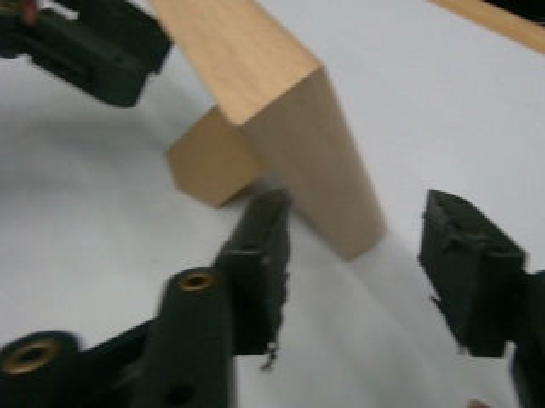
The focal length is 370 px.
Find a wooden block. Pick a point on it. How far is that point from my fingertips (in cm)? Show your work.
Where the fingertips would meet: pixel (348, 225), depth ≈ 11.2 cm
Wooden block: pixel (263, 75), depth ≈ 9.7 cm
Forward = object depth − fingertip depth = 9.7 − 11.2 = -1.5 cm
Right of the fingertips ≈ -2.4 cm
Down from the fingertips ≈ -4.0 cm
Total distance = √(forward² + right² + down²) = √((-1.5)² + (-2.4)² + (-4.0)²) = 4.9 cm
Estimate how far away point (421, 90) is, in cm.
29.2
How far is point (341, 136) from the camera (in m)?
0.118
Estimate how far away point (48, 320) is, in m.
0.171
